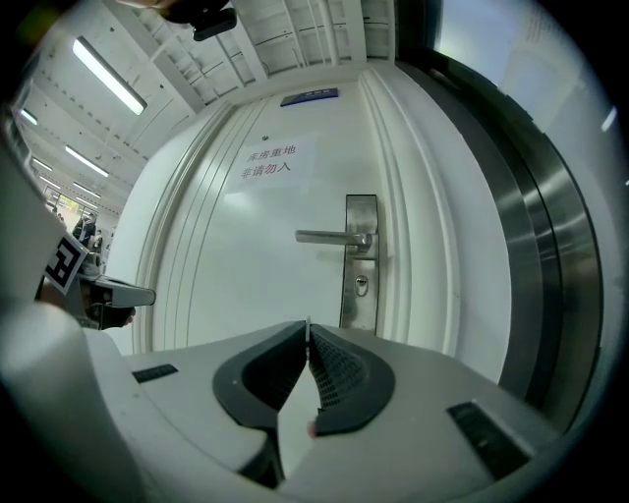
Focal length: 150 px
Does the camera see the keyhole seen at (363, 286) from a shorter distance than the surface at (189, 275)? yes
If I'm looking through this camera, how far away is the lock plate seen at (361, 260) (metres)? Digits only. 0.285
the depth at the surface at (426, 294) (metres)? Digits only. 0.208
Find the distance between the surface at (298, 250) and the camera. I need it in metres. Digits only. 0.330
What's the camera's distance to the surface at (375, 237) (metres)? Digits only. 0.292
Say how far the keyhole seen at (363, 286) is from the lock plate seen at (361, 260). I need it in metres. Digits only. 0.050
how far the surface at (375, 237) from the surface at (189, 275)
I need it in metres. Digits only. 0.546
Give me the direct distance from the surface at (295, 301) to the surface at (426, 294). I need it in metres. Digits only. 0.246
